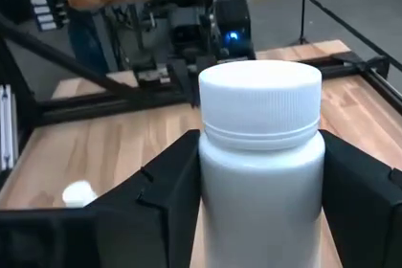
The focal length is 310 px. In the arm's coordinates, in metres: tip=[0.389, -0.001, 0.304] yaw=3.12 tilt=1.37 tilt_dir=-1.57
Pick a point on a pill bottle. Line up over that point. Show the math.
Pill bottle: at (260, 148)
Where the gripper would land: (265, 145)
Error right in the picture ≈ -0.002 m
Error up in the picture ≈ -0.023 m
Picture right, in the arm's axes = (cos(yaw), sin(yaw)) = (cos(3.12), sin(3.12)) = (-1.000, 0.022)
Picture up, in the arm's axes = (-sin(yaw), cos(yaw)) = (-0.022, -1.000)
Move = error right * picture right + error up * picture up = -0.002 * (-1.000, 0.022) + (-0.023) * (-0.022, -1.000) = (0.003, 0.023) m
Goal = tip + move = (0.389, -0.001) + (0.003, 0.023) = (0.392, 0.022) m
Distance to move = sqrt(0.003^2 + 0.023^2) = 0.023 m
Lined up before moving (within 0.02 m)? 0.023 >= 0.02, so no
